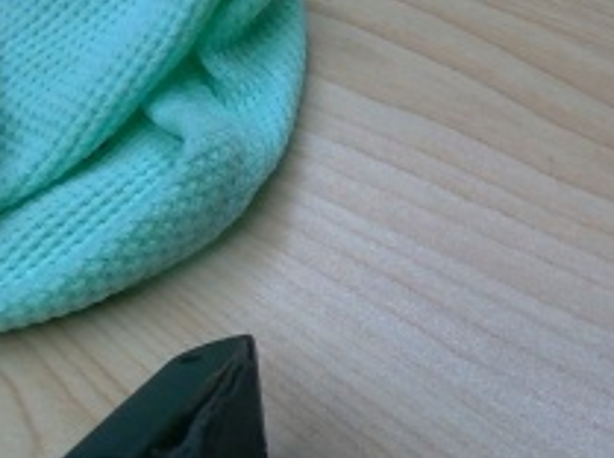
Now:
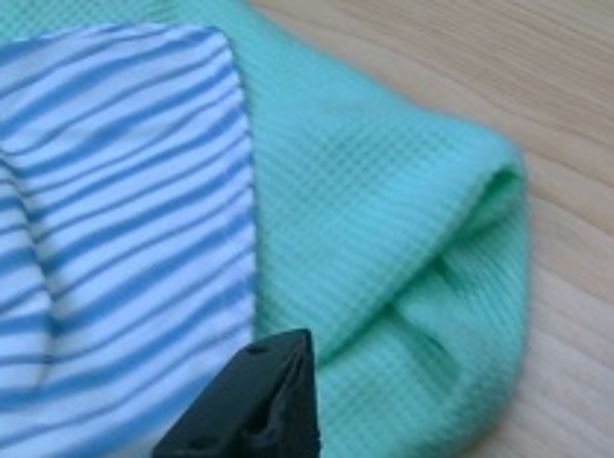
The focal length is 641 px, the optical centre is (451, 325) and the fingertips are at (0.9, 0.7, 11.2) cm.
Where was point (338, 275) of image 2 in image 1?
[80, 80]
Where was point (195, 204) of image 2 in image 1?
out of view
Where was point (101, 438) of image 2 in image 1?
out of view
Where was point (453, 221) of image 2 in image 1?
[197, 6]
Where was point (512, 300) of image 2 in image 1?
[275, 98]
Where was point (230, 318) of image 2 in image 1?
out of view
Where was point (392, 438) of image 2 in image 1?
[119, 226]
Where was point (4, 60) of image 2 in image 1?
out of view
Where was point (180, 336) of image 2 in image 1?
out of view
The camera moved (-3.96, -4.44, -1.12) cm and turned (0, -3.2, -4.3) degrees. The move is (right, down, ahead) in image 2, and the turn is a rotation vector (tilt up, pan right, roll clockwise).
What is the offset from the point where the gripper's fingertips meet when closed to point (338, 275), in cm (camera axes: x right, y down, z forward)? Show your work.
Match in image 1: (80, 80)
Lens distortion: small
With the camera's turn undone = (80, 80) rotated by (0, 3.2, 4.3) degrees = (145, 62)
Disparity in y = 62 - 275 = -213 px
Pixels from centre = 62 - 325 = -263 px
Depth = (focal length × move down - pixels from centre × move ahead) / disparity = (641 × (-4.44) - (-263) × (-1.12)) / (-213) = (-2846.04 - 294.56) / (-213) = -3140.6 / (-213) = 14.7 cm
Right of the camera = (x - centre x) × depth / focal length = (338 - 451) × 14.7 / 641 = -2.6 cm
Down from the camera = (y - centre y) × depth / focal length = (275 - 325) × 14.7 / 641 = -1.1 cm
Offset = (right, down, depth) - fingertips = (-2.6, -1.1, 14.7) - (0.9, 0.7, 11.2) = (-3.5, -1.8, 3.5) cm
If I closed now, would that point be between the fingertips? no
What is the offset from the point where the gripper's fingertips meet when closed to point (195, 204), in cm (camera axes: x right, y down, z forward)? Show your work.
Match in image 1: out of view, so can't triangulate
Estimated depth ≈ 15.1 cm
Right of the camera = (x - centre x) × depth / focal length = (195 - 451) × 15.1 / 641 = -6.0 cm
Down from the camera = (y - centre y) × depth / focal length = (204 - 325) × 15.1 / 641 = -2.9 cm
Offset = (right, down, depth) - fingertips = (-6.0, -2.9, 15.1) - (0.9, 0.7, 11.2) = (-6.9, -3.6, 3.9) cm
If I closed now, would that point be between the fingertips? no
